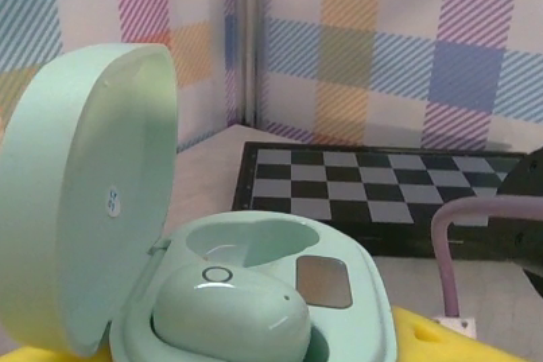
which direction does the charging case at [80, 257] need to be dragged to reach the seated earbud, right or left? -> right
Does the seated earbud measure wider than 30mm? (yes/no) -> no
